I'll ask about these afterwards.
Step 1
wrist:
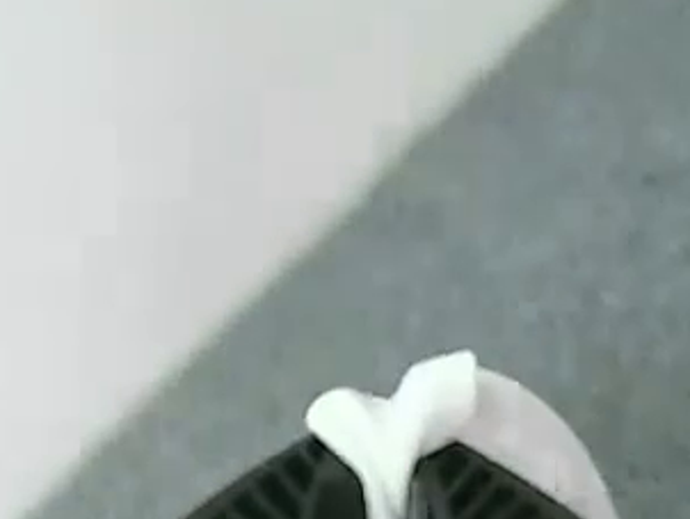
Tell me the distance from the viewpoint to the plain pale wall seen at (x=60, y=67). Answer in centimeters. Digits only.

47.8

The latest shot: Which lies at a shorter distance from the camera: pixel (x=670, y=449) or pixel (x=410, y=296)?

pixel (x=670, y=449)

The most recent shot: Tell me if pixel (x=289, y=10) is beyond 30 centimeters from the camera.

Yes.

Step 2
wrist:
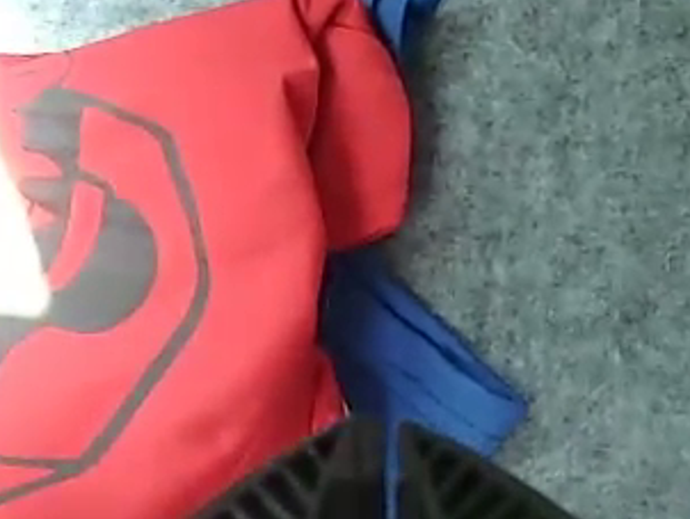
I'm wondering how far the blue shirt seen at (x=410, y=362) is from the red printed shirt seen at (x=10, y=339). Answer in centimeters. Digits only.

10.5

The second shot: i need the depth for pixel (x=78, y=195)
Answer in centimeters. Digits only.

28.1

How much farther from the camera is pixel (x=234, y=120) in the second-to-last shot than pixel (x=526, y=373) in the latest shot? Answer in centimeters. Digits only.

25.0

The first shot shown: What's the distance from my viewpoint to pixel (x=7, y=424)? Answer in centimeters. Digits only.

52.2

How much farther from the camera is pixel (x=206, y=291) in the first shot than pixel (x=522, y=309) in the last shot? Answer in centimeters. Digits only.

27.4

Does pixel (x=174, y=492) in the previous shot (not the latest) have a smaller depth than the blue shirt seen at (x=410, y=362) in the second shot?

No.

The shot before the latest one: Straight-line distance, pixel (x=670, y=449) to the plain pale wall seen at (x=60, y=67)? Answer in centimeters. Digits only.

31.3

